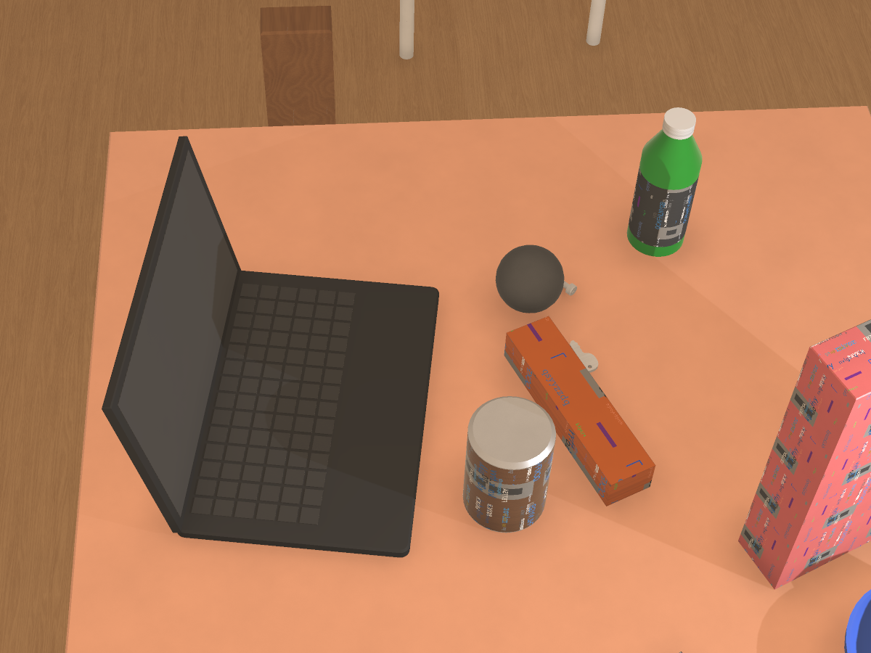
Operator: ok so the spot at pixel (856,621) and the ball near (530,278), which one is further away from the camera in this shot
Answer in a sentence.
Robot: Measured from the camera, the farther of the spot at pixel (856,621) and the ball near (530,278) is the ball near (530,278).
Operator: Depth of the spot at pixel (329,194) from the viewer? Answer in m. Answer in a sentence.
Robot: The camera's distance to the spot at pixel (329,194) comes out to 1.54 metres.
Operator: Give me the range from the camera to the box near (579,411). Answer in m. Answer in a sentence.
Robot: The picture puts the box near (579,411) at a depth of 1.33 metres.
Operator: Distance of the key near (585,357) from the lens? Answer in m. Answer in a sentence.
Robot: Relative to the camera, the key near (585,357) sits at a depth of 1.41 metres.
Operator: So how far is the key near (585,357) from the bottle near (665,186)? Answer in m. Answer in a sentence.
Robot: The distance from the key near (585,357) to the bottle near (665,186) is 0.18 metres.
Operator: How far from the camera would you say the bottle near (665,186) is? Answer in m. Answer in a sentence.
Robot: Relative to the camera, the bottle near (665,186) sits at a depth of 1.42 metres.
